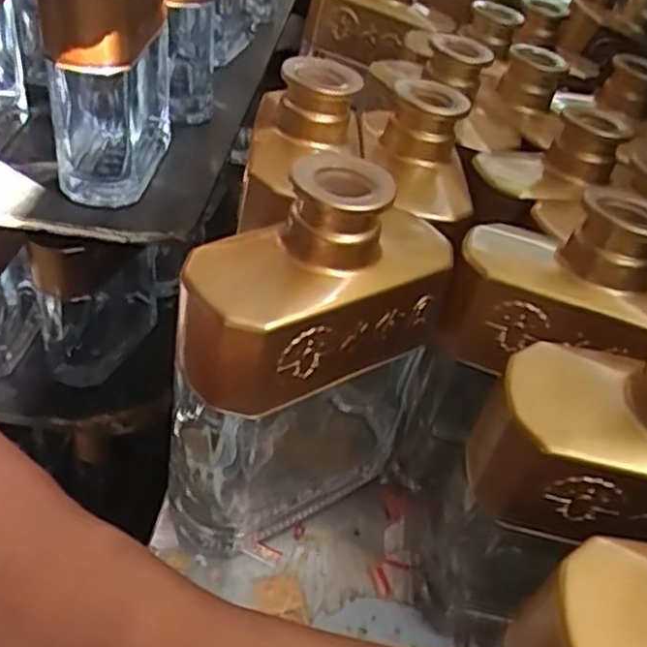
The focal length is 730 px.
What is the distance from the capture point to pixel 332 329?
264 millimetres

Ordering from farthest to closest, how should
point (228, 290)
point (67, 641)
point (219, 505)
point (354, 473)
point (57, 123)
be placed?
1. point (57, 123)
2. point (354, 473)
3. point (219, 505)
4. point (228, 290)
5. point (67, 641)

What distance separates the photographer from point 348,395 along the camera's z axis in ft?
1.34

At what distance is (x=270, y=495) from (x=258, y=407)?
0.296 feet

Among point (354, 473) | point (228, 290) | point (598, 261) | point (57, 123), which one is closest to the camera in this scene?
point (228, 290)

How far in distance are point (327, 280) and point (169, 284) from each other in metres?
0.45

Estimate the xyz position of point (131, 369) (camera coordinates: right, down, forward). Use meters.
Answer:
(-0.158, 0.038, 0.600)

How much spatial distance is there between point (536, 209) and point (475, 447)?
0.15 metres

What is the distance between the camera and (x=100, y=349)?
1.916ft

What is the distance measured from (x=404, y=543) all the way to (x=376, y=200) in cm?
17.6

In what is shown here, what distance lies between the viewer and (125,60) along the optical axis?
414 mm

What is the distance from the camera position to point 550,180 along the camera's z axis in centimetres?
38.9

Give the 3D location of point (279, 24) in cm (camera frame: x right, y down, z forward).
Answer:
(-4.6, -31.4, 77.5)

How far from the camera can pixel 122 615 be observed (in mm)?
203

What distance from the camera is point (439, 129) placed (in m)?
0.34

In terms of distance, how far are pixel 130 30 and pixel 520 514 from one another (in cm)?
33.0

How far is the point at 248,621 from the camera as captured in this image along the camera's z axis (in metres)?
0.20

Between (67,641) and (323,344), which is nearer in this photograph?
(67,641)

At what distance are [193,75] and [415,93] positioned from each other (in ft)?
0.91

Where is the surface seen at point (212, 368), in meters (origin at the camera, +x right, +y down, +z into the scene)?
(-0.040, 0.016, 0.264)

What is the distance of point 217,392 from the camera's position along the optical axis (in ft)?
0.88

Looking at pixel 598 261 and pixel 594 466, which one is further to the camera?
pixel 598 261

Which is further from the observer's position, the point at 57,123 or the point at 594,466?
the point at 57,123
